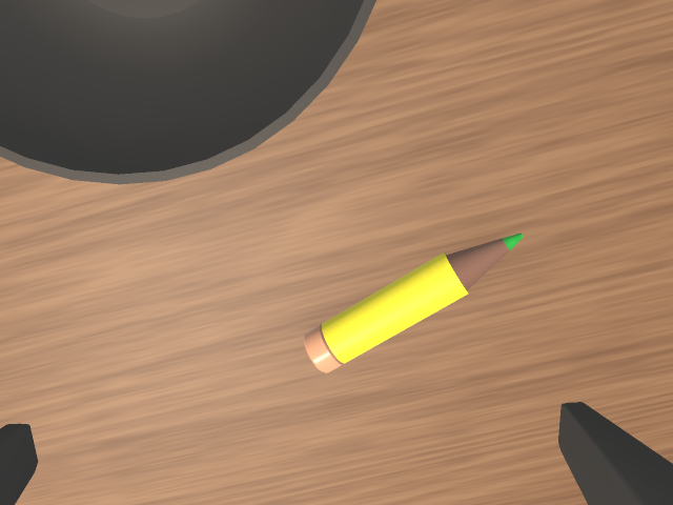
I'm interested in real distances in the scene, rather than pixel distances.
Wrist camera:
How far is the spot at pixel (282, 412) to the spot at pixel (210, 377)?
about 33 mm

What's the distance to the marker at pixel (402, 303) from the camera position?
about 217 mm

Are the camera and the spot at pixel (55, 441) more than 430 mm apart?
no

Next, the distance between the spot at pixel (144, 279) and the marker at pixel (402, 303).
about 98 mm

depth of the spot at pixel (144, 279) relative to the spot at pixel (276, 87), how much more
about 54 mm

